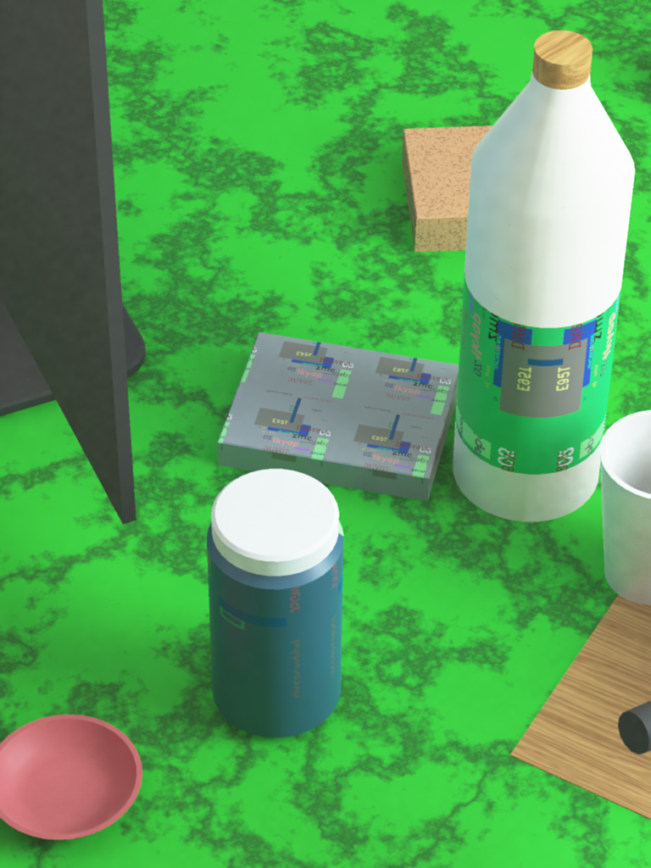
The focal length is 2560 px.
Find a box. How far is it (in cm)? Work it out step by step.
Pixel: (341, 415)
Opposite edges: (234, 397), (446, 433)
Apparent size = √((446 - 234)² + (433 - 397)²) = 215 px
True size ≈ 13.1 cm
Depth = focal length · true size / apparent size = 2560 · 13.1 / 215 = 156.0 cm
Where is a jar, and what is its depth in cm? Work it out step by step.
Pixel: (275, 603)
Opposite edges: (209, 603), (342, 603)
Apparent size = 342 - 209 = 133 px
True size ≈ 6.9 cm
Depth = focal length · true size / apparent size = 2560 · 6.9 / 133 = 132.8 cm
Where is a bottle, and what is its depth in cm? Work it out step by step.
Pixel: (541, 292)
Opposite edges: (465, 266), (620, 285)
Apparent size = √((620 - 465)² + (285 - 266)²) = 156 px
True size ≈ 8.6 cm
Depth = focal length · true size / apparent size = 2560 · 8.6 / 156 = 141.1 cm
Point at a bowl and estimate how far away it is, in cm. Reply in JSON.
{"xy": [67, 776], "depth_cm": 137.2}
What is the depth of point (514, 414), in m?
1.455
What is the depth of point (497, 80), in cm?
181.9
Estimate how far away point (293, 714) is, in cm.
137.8
